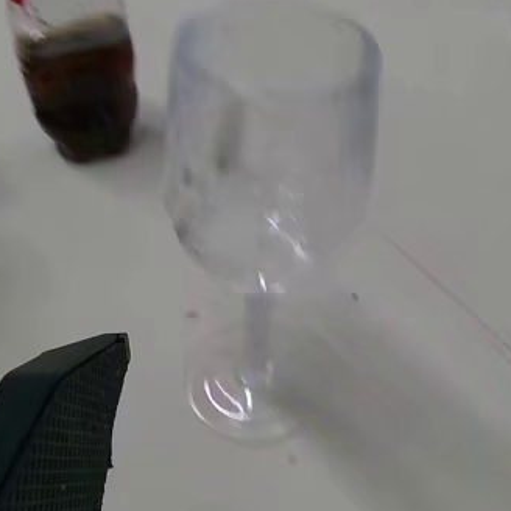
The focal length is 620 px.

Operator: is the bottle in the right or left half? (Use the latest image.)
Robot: left
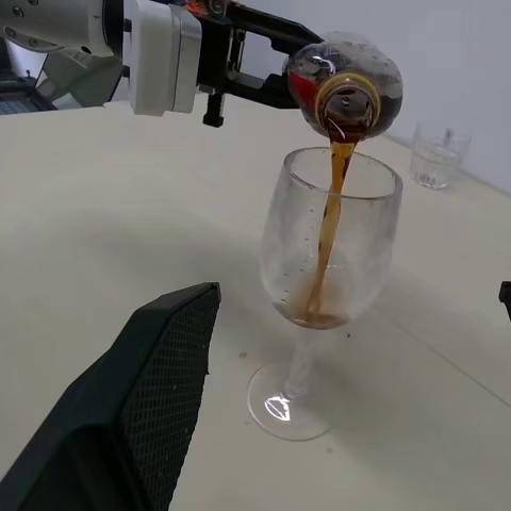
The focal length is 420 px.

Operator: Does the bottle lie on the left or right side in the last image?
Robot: right
